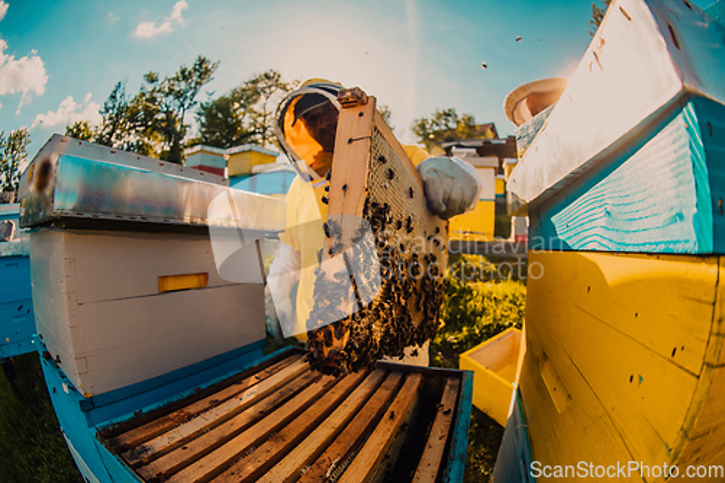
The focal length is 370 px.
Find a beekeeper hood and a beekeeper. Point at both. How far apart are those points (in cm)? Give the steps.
Beekeeper hood: pixel (299, 128), depth ≈ 100.5 cm
Beekeeper: pixel (309, 190), depth ≈ 97.7 cm
Difference across the image ≈ 17.4 cm
Depth difference = 100.5 − 97.7 = 2.8 cm
Total distance = √(difference across the image² + depth difference²) = √(17.4² + 2.8²) = 17.6 cm
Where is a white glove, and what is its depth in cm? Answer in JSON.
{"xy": [283, 289], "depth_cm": 124.5}
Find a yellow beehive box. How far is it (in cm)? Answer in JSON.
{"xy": [493, 373], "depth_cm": 119.2}
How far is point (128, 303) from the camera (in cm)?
73.6
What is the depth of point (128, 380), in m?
0.738
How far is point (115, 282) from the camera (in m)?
0.718
